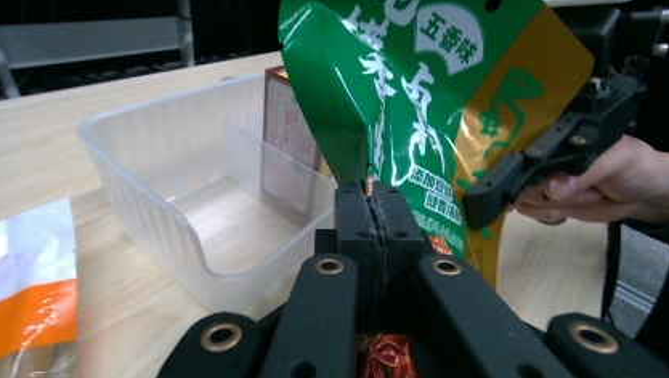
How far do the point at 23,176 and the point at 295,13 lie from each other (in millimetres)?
317

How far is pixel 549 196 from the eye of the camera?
203 millimetres

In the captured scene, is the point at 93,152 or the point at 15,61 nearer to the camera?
the point at 93,152

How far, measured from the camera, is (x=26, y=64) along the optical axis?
4.483 feet

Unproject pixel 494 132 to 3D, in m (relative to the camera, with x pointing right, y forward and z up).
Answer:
(0.081, 0.175, 0.029)

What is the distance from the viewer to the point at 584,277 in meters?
0.320

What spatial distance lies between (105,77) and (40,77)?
251 millimetres

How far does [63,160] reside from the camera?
326 mm

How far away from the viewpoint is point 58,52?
141.5 cm

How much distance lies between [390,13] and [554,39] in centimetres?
7.1

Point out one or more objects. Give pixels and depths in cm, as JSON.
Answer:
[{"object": "green foil", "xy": [413, 93], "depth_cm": 15.3}, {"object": "clamp", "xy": [485, 202], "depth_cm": 16.5}]

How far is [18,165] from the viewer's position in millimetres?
311

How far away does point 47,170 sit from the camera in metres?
0.312

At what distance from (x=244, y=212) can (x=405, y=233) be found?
0.248 metres

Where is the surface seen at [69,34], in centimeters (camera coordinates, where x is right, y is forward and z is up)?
(-107.7, 140.9, 63.0)

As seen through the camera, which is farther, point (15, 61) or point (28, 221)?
point (15, 61)

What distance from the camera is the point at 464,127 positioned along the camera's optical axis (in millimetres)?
171

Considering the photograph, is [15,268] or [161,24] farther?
[161,24]
